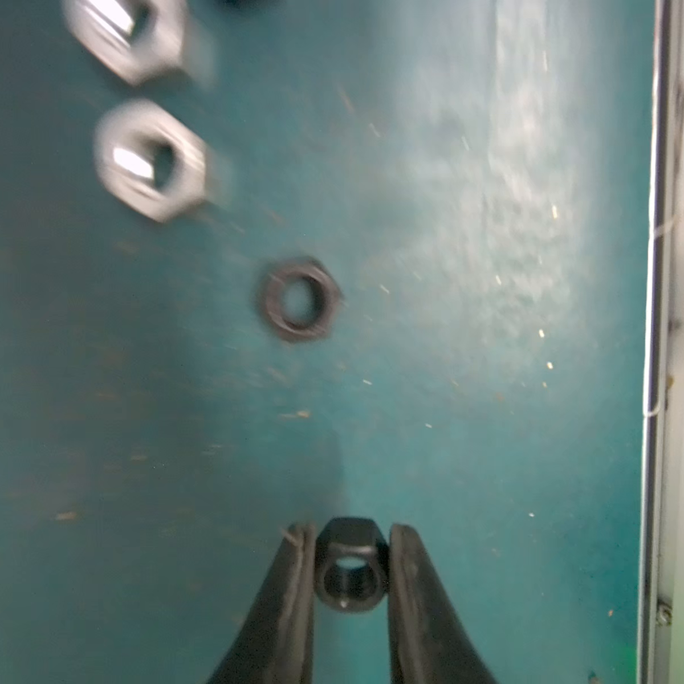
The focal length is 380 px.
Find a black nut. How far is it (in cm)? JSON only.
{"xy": [349, 552], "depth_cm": 8.9}
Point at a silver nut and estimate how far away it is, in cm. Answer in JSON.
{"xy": [137, 129], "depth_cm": 9.7}
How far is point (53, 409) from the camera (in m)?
0.120
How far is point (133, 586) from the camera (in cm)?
13.3
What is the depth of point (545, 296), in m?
0.118
